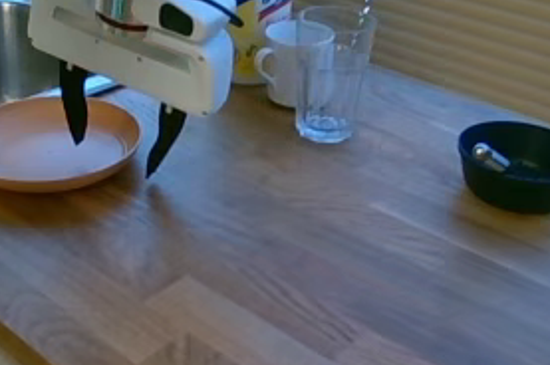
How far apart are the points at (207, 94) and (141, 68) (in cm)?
6.7
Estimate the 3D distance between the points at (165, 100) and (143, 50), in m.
0.048
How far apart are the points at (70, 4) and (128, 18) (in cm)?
7.7
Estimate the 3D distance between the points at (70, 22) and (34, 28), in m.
0.042
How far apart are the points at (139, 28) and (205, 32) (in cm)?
6.7
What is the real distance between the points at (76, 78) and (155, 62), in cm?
10.0
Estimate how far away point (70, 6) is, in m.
0.700
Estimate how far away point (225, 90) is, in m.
0.689
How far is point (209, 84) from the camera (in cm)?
66.8
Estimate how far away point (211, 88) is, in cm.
67.0
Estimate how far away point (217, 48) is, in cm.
65.8
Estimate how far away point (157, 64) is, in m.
0.688
